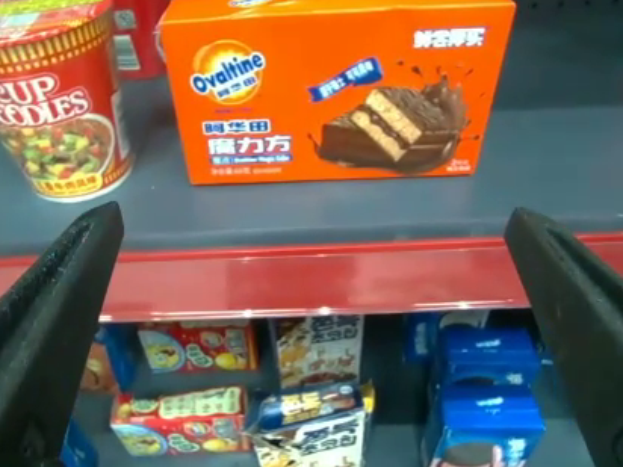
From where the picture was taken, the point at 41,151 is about 266 mm away.
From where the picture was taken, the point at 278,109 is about 271 mm away.
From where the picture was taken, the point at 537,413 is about 500 mm away.
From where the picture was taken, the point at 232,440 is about 566 mm away.
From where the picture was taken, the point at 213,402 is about 545 mm away.
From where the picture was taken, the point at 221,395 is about 555 mm away.
